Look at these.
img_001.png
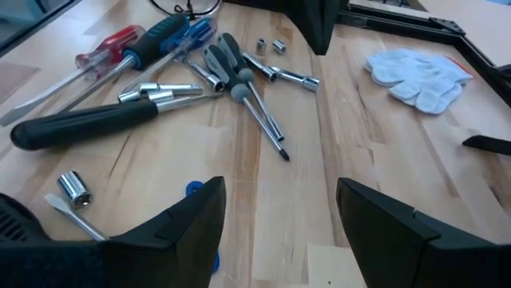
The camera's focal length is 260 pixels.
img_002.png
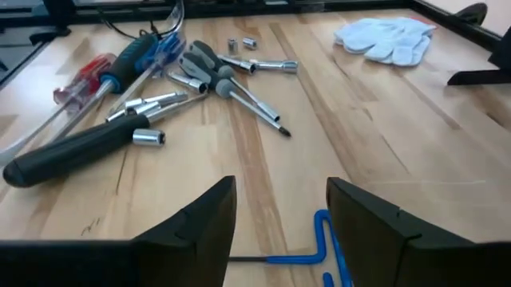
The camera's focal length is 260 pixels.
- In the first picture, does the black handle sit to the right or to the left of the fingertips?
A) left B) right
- A)
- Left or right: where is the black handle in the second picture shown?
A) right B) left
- B)
